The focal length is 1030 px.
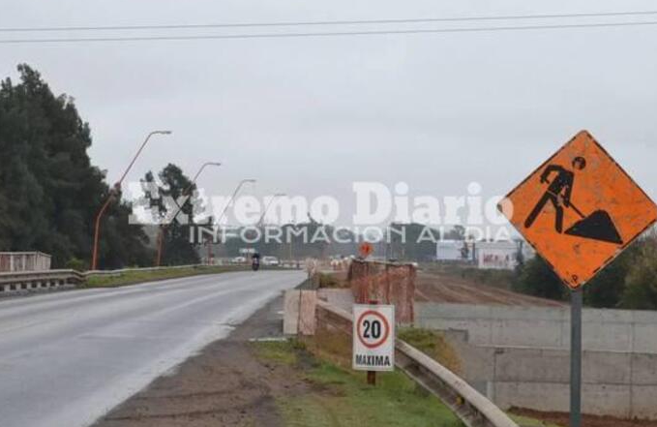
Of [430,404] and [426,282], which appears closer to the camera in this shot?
[430,404]

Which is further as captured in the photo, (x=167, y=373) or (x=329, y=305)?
(x=329, y=305)

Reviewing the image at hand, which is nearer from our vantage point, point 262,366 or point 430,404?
point 430,404

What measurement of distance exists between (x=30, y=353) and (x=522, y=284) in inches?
2154

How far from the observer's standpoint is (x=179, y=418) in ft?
37.1

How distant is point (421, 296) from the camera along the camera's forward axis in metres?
47.5

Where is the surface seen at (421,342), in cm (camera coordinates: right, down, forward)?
(177, 246, 1959)

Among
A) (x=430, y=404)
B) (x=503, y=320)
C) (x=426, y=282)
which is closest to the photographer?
(x=430, y=404)

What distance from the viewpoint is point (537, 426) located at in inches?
360

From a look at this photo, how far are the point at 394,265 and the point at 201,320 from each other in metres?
5.43

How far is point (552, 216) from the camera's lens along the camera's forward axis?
7811 mm

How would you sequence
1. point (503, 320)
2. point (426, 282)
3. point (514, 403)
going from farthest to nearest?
point (426, 282) > point (503, 320) > point (514, 403)

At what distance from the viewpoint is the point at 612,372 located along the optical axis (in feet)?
79.9

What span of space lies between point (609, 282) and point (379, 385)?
138ft

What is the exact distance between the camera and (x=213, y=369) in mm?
15662

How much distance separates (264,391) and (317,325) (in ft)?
17.9

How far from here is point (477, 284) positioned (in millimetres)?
78699

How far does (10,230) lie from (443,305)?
47877 millimetres

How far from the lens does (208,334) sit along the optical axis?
21580 millimetres

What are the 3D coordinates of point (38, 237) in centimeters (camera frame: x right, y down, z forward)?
(-2248, 187, 7924)

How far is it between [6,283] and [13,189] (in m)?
39.4

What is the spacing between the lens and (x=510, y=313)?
35009 millimetres

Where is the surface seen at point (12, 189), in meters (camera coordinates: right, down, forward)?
(-23.58, -1.80, 76.23)
